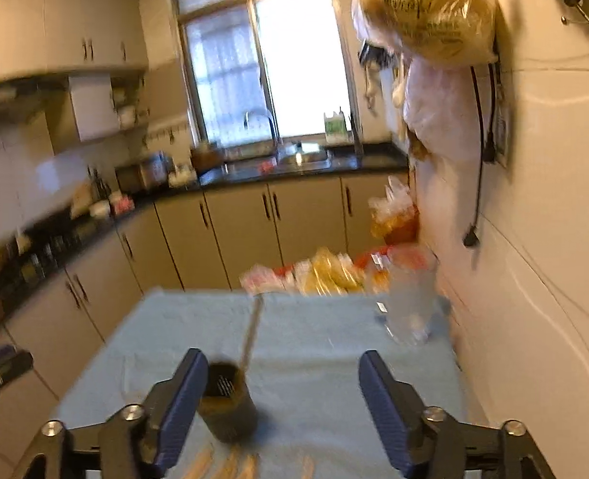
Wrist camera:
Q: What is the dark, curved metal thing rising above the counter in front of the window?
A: A faucet
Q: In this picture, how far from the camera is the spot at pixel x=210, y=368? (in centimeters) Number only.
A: 34.9
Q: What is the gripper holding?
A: Nothing
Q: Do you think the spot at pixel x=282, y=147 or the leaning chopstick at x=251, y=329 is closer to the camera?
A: leaning chopstick at x=251, y=329
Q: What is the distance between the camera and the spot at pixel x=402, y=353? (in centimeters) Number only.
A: 43.6
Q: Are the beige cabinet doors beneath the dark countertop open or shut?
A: Shut
